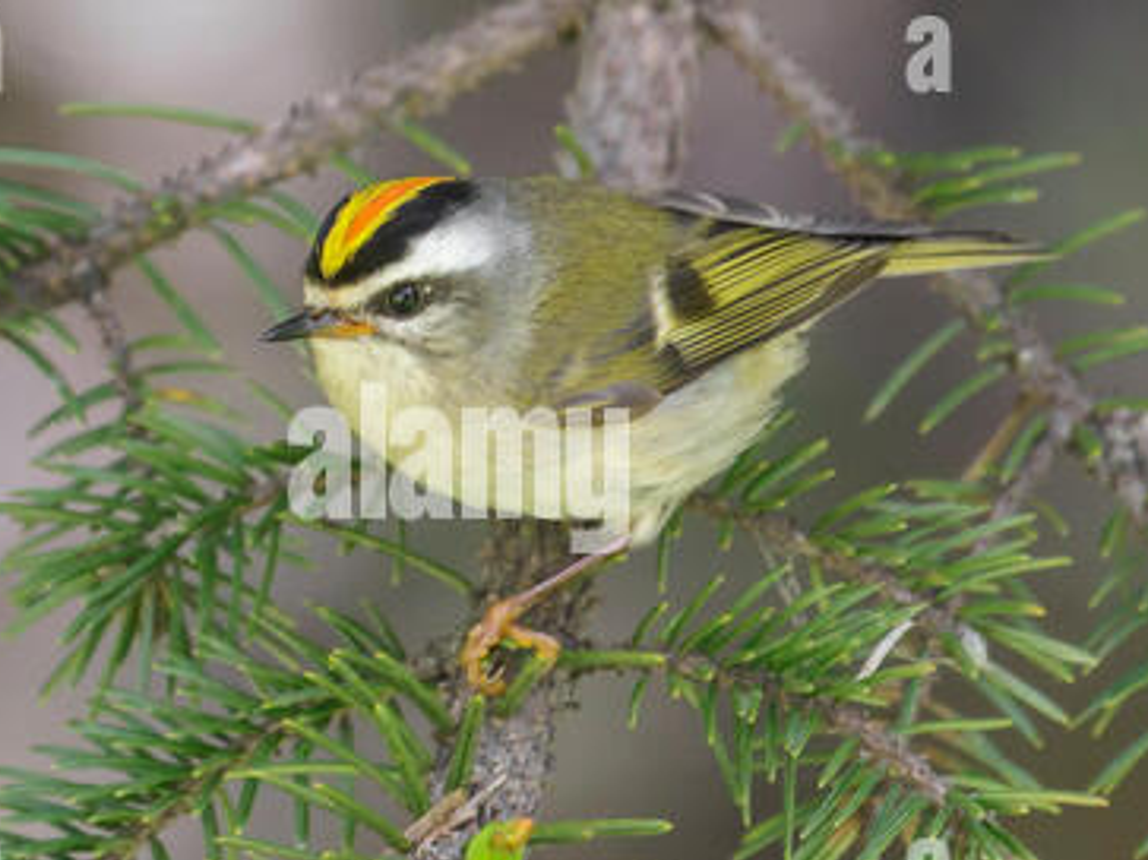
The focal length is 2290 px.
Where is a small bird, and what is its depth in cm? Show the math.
Position in the image: (583, 336)
Edges: (267, 336), (1045, 254)
Apparent size = sqrt((1045 - 267)**2 + (336 - 254)**2) = 782 px
True size ~ 9.8 cm
Depth = focal length * true size / apparent size = 2290 * 9.8 / 782 = 28.7 cm
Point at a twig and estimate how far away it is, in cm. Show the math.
Position in the image: (830, 716)
Edges: (665, 659), (947, 782)
Apparent size = sqrt((947 - 665)**2 + (782 - 659)**2) = 308 px
True size ~ 3.1 cm
Depth = focal length * true size / apparent size = 2290 * 3.1 / 308 = 23.0 cm
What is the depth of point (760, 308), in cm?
30.3
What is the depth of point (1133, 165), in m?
0.330
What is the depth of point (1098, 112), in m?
0.340
